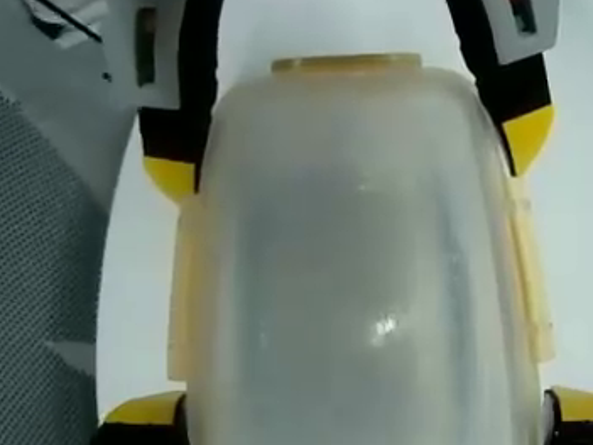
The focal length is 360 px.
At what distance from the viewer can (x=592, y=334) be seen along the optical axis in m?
0.140

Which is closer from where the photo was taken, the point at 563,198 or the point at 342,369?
the point at 342,369

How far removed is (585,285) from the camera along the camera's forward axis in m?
0.150

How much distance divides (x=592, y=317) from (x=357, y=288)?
14.5cm

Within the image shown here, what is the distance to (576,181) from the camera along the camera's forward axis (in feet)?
0.564

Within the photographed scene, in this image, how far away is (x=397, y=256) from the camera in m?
0.123

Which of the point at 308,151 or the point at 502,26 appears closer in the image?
the point at 502,26

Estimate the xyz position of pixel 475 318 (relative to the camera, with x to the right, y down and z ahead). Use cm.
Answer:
(6.2, 3.4, 11.1)

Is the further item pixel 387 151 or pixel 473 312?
pixel 387 151

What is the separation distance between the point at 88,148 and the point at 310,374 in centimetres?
21.8

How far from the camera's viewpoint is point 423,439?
9.8cm

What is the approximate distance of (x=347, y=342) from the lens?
0.115 metres

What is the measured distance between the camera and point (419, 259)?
0.398ft

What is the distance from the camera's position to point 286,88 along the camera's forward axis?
0.483 ft

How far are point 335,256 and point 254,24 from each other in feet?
0.753

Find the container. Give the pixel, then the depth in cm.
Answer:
[362, 317], 11.7 cm

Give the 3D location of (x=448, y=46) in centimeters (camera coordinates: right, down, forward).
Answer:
(10.7, -13.3, 22.5)
